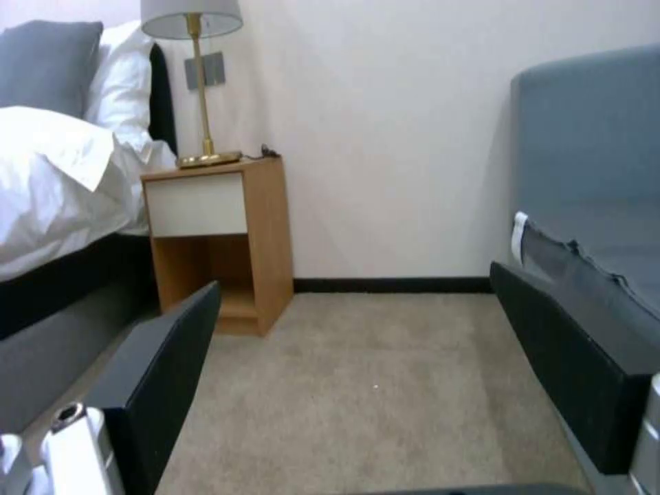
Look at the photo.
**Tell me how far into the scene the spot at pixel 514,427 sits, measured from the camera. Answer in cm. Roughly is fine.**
I'd estimate 70 centimeters.

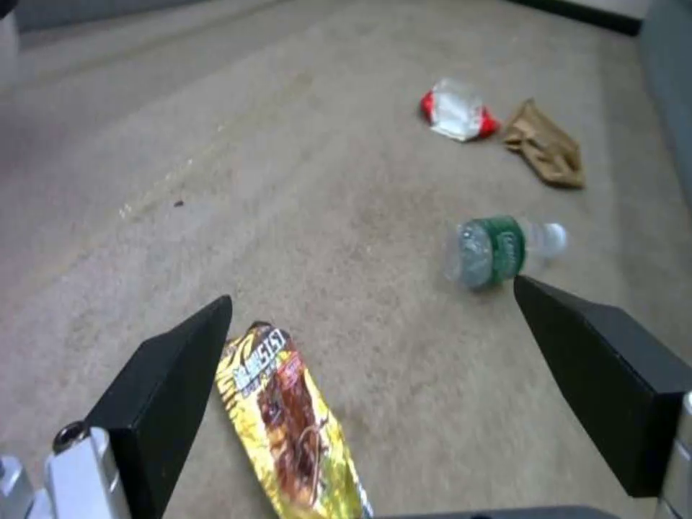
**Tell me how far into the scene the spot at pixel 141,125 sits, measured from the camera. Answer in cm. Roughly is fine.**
I'd estimate 58 centimeters.

